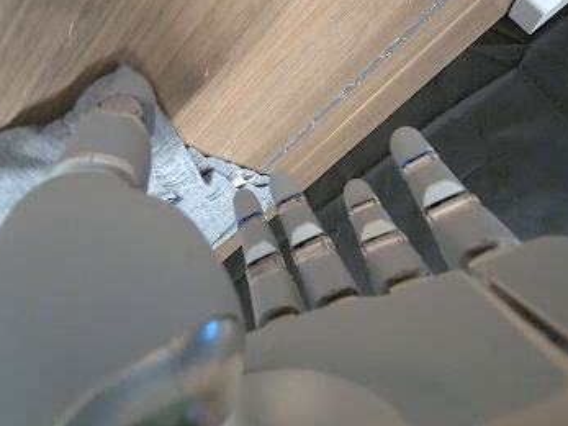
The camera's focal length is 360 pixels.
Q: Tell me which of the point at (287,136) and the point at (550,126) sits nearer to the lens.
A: point at (287,136)
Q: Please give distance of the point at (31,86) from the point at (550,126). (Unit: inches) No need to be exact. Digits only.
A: 26
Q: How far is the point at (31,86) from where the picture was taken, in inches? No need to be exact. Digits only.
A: 6
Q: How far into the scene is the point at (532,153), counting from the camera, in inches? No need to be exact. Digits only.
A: 23
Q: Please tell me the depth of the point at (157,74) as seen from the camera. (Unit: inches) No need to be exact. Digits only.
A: 8
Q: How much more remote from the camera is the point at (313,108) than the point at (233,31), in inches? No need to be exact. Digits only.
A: 7
